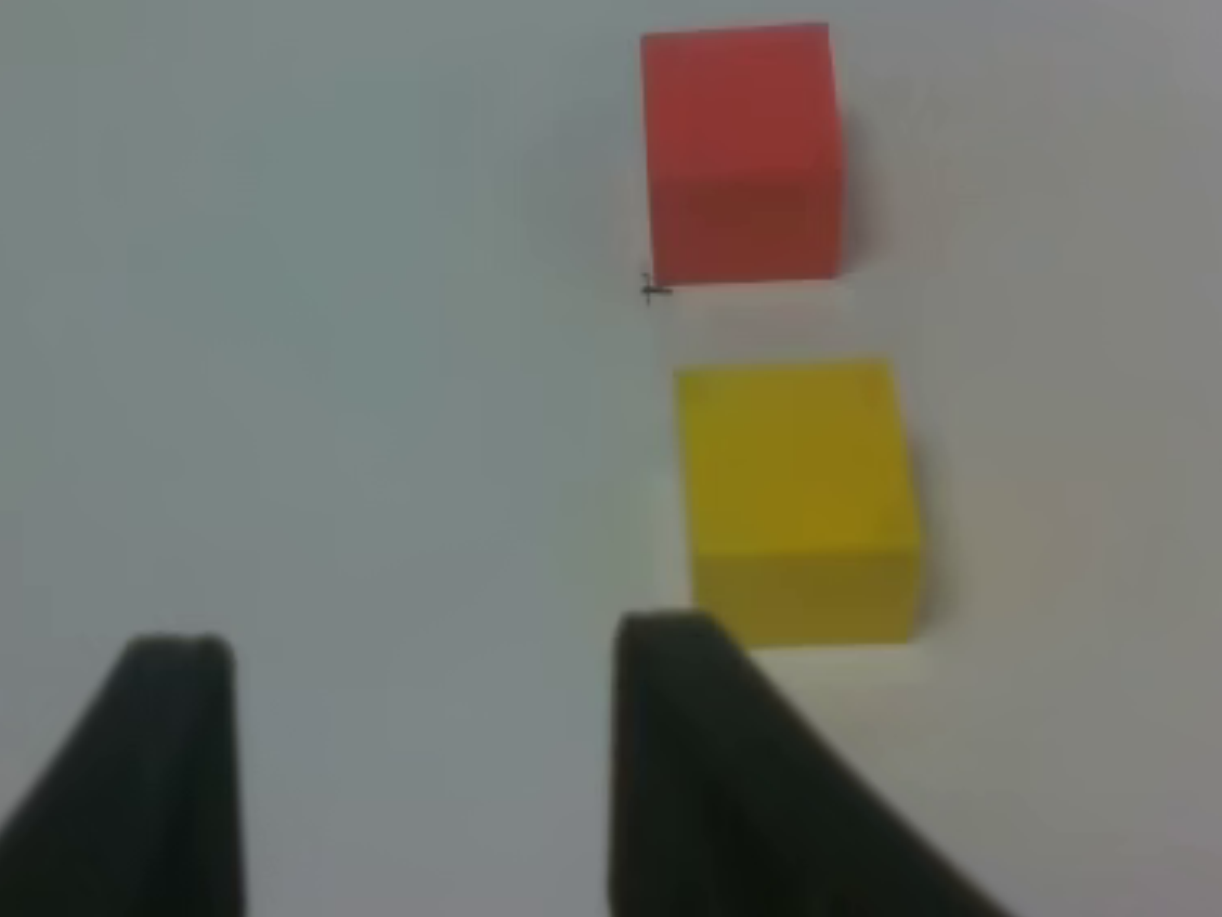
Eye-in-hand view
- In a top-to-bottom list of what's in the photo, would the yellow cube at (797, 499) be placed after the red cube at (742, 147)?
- Yes.
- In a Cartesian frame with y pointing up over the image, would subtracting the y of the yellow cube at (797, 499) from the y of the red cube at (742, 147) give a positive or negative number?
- Positive.
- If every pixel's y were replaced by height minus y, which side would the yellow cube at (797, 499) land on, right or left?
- Right.
